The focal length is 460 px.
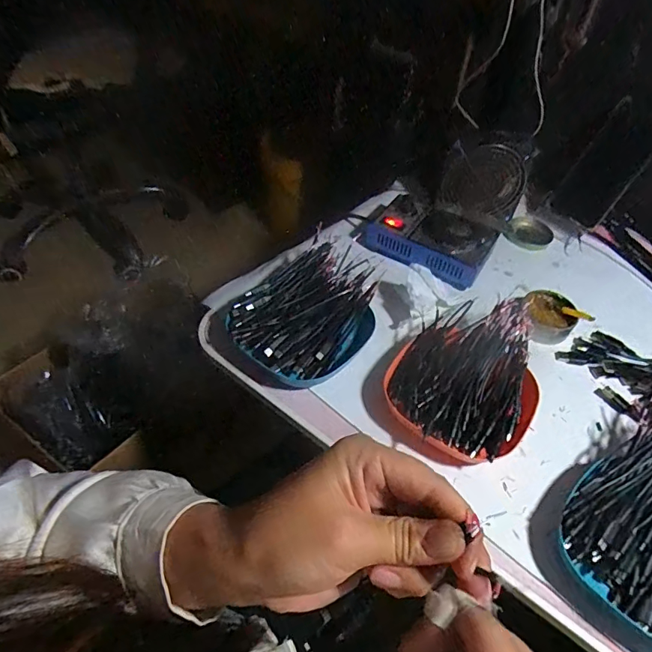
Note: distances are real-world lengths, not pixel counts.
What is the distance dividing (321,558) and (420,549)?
4.5cm

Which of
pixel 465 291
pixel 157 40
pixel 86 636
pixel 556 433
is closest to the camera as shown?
pixel 86 636

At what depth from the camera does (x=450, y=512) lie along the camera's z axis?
20.4cm

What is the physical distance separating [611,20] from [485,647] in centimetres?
74.4

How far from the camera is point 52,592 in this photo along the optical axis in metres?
0.227

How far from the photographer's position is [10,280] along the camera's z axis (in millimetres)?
1162

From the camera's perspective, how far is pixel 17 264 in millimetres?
1136

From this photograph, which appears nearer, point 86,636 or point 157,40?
point 86,636

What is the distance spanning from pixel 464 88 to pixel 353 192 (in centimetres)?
30.6

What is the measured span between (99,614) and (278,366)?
252mm

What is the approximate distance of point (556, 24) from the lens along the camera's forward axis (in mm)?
640

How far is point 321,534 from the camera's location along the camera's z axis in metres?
0.202

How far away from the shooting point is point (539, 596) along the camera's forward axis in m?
0.348

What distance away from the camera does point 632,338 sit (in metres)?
0.540

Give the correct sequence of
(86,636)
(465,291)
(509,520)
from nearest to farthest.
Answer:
(86,636) < (509,520) < (465,291)

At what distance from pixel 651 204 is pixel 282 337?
57.9 centimetres

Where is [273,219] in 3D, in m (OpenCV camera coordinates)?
(-0.116, -0.239, 1.057)

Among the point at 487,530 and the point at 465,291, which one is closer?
the point at 487,530

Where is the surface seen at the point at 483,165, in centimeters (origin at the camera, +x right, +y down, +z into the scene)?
(21.2, -21.5, 62.5)

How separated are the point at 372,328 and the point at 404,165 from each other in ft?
1.844

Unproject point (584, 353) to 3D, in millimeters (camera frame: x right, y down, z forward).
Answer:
(296, 32, 516)

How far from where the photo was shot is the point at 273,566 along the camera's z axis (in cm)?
20.4

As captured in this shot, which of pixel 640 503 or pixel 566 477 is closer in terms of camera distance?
pixel 640 503
